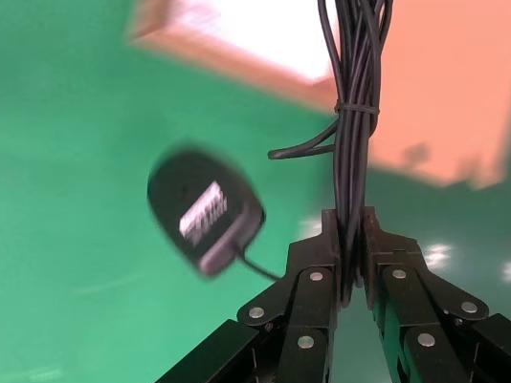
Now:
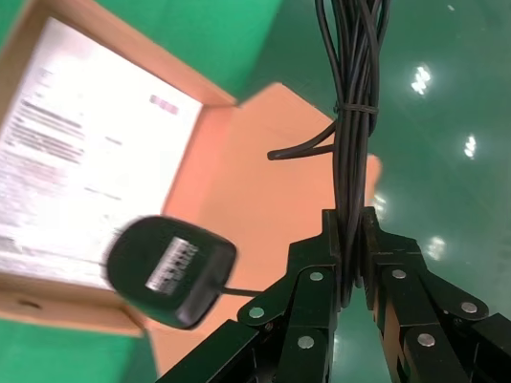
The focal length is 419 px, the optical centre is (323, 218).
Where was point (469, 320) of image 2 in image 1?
on the gripper
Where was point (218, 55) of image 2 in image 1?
out of view
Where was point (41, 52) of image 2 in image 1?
out of view
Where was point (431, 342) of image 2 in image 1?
on the gripper
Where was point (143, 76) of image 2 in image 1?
out of view
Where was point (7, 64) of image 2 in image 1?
out of view
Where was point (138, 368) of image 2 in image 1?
hidden
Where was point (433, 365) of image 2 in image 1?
on the gripper
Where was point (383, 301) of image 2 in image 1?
on the gripper
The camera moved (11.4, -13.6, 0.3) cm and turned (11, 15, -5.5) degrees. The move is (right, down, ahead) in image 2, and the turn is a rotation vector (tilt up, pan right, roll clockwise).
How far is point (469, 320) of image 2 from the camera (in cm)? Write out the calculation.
Same point in image 1: it moves with the camera, so can't triangulate
Depth ≈ 9.7 cm
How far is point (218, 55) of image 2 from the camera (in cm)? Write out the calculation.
Same point in image 1: out of view, so can't triangulate
Depth ≈ 44.8 cm
